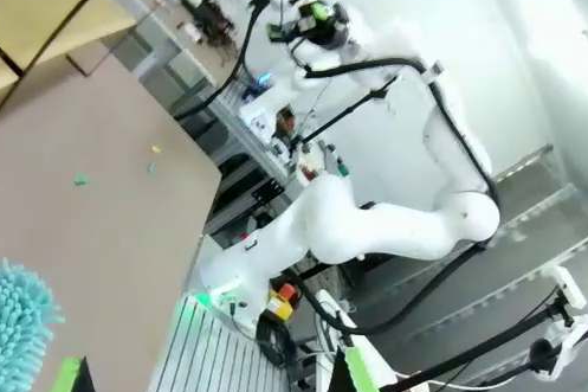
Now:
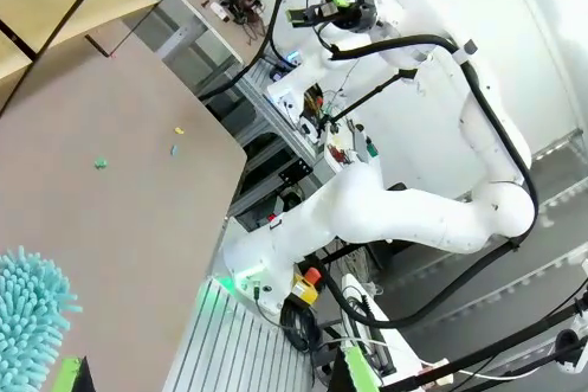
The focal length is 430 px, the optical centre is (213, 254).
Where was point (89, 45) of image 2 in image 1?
[69, 65]
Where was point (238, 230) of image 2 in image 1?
[213, 248]
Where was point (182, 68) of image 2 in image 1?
[157, 88]
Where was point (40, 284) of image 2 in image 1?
[25, 295]
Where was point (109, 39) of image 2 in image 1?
[88, 60]
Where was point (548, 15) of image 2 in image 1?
[518, 33]
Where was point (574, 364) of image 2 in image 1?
[549, 371]
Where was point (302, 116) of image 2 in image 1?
[274, 137]
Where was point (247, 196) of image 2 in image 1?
[221, 215]
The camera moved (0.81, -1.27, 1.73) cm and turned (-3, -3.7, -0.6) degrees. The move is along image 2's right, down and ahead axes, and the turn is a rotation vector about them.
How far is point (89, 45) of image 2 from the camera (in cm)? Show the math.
Same point in image 1: (69, 65)
Lens distortion: too large to triangulate
Depth by eye ≈ 76.8 cm
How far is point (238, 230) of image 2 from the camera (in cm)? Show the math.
Same point in image 1: (213, 248)
Lens distortion: small
Corrected for the turn = (213, 248) rotated by (3, 3.7, 0.6) degrees = (241, 226)
Disparity in y = 226 - 230 = -4 px, too small to triangulate
Depth by eye ≈ 112.1 cm
